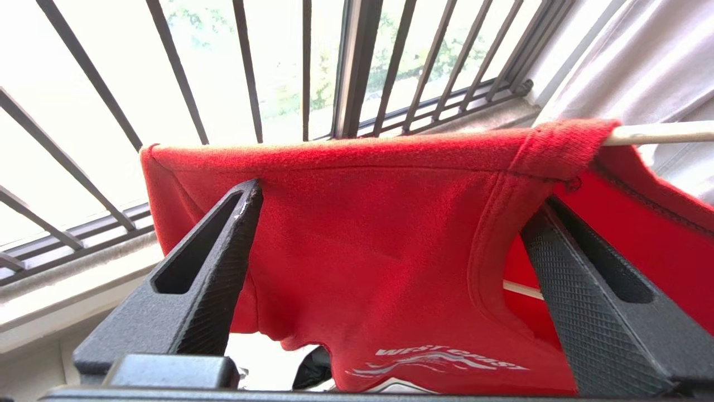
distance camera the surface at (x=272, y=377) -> About 856mm.
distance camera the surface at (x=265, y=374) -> About 856mm.
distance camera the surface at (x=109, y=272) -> About 988mm.
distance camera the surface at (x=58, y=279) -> About 956mm.
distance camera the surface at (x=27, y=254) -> About 917mm.
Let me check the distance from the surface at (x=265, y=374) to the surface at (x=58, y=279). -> About 616mm.
